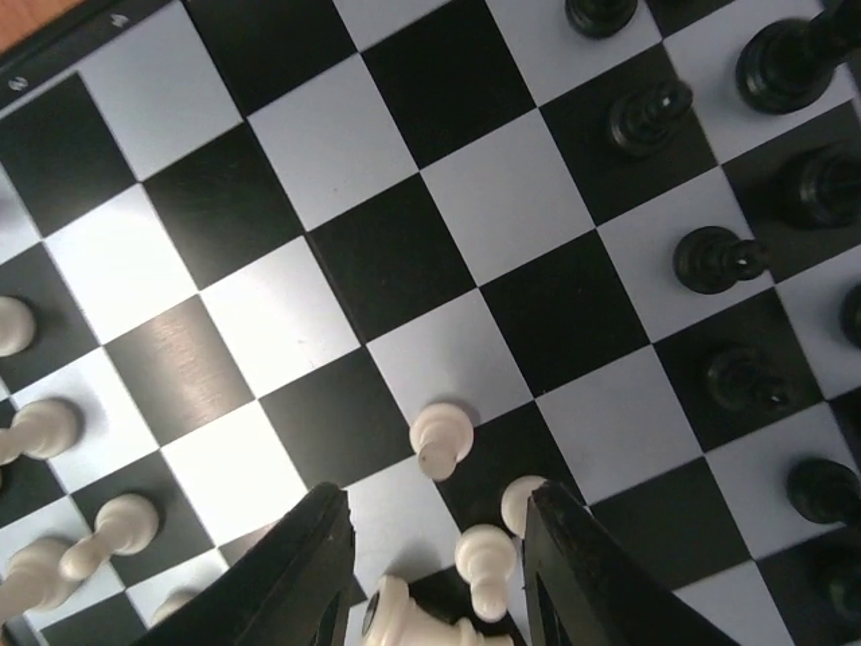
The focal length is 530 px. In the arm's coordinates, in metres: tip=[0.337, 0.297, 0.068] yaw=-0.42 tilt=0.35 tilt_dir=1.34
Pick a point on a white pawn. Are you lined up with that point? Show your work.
White pawn: pixel (127, 518)
Spot straight below the gripper: (445, 458)
Offset right in the image ≈ -0.084 m
Offset up in the image ≈ -0.022 m
Image right, in the arm's axes = (cos(yaw), sin(yaw)) = (cos(-0.42), sin(-0.42)) = (0.913, -0.408)
Image up, in the arm's axes = (-sin(yaw), cos(yaw)) = (0.408, 0.913)
Move = offset right × image right + offset up × image up = -0.084 × (0.913, -0.408) + (-0.022) × (0.408, 0.913) = (-0.086, 0.014) m
New position = tip + move = (0.337, 0.297) + (-0.086, 0.014) = (0.251, 0.311) m
Distance to move = √((-0.086)² + 0.014²) = 0.087 m
Lined up (within 0.02 m)? 0.087 ≥ 0.02, so no
